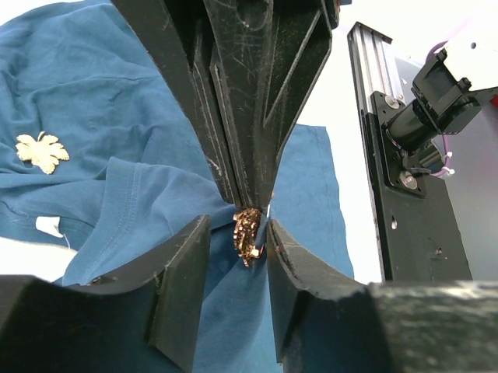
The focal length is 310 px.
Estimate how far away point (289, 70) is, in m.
0.109
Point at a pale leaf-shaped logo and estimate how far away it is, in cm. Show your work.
Position in the image: (43, 151)
Edge pixels: (18, 137), (59, 160)
Size in the image = √((59 - 18)² + (160 - 137)²) = 47 px
Real size ≈ 4.0 cm
Depth = focal length · real size / size in the image = 310 · 4.0 / 47 = 26.4 cm
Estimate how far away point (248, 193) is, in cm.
12.2
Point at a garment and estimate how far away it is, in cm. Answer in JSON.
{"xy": [80, 81], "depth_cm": 30.7}
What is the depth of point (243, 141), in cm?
10.5
